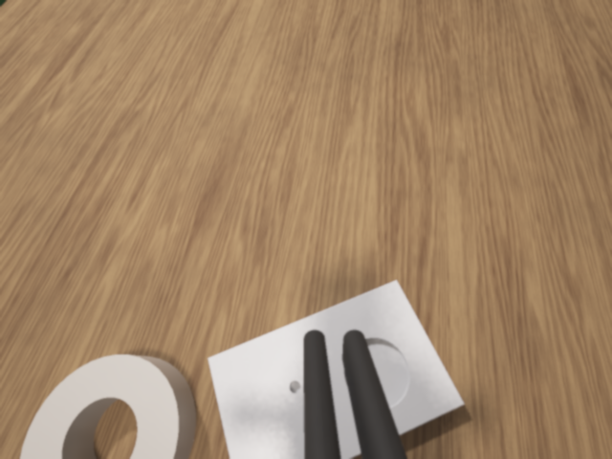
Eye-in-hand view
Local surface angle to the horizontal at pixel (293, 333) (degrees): 0°
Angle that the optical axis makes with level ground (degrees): 64°
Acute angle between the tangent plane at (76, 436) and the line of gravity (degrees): 0°
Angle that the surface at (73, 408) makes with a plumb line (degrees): 90°
